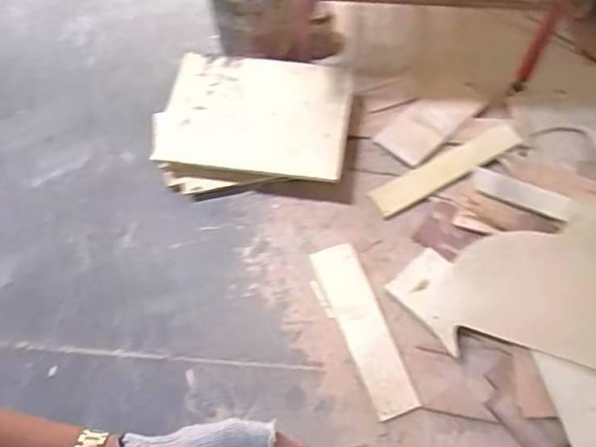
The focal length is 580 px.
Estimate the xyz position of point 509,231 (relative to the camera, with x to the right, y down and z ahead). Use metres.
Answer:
(0.518, 0.021, 1.385)

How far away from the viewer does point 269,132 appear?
1.579 metres

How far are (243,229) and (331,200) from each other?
0.258 m

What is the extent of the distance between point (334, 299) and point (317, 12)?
2.585 feet

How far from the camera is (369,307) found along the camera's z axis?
56.81 inches

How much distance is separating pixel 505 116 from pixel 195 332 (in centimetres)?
103.3

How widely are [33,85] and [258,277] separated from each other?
0.970 metres

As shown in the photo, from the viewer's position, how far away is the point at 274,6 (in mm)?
1532

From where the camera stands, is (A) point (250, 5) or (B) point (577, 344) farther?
(A) point (250, 5)

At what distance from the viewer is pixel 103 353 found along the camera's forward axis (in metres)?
1.424

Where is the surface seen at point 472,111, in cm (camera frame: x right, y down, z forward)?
(49.9, -31.9, 163.5)

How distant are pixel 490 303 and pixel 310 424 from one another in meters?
0.518

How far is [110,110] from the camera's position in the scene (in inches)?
66.88

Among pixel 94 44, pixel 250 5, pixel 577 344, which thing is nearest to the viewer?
pixel 577 344

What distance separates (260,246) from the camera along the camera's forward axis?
60.75 inches

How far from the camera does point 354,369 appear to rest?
4.532ft

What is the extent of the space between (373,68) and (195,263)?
30.63 inches

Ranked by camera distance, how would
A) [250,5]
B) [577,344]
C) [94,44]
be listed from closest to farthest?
[577,344] < [250,5] < [94,44]

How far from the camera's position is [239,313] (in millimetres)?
1463

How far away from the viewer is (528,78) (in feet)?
5.458

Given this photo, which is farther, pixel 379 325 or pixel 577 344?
pixel 379 325

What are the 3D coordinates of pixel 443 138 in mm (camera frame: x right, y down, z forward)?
(408, -237, 1598)

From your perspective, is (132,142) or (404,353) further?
(132,142)
